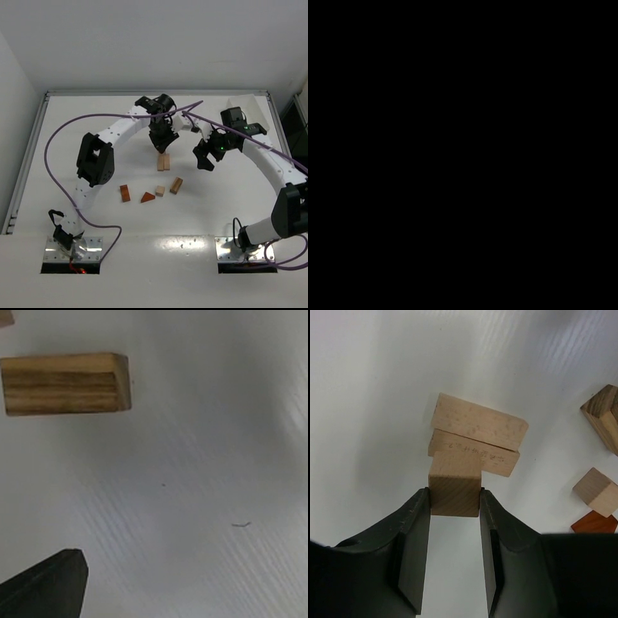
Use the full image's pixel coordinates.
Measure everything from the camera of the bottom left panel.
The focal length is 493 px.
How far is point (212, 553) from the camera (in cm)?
29.1
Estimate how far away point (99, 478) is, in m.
0.286
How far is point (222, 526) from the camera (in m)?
0.288
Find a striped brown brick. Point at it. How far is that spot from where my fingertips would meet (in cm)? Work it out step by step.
Where the fingertips would meet: pixel (218, 570), depth ≈ 14.9 cm
Striped brown brick: pixel (64, 385), depth ≈ 24.8 cm
Ahead = object depth − fingertip depth = 24.8 − 14.9 = 9.9 cm
Right of the fingertips ≈ -8.0 cm
Down from the fingertips ≈ -7.9 cm
Straight-line distance = √(ahead² + right² + down²) = √(9.9² + (-8.0)² + (-7.9)²) = 15.0 cm
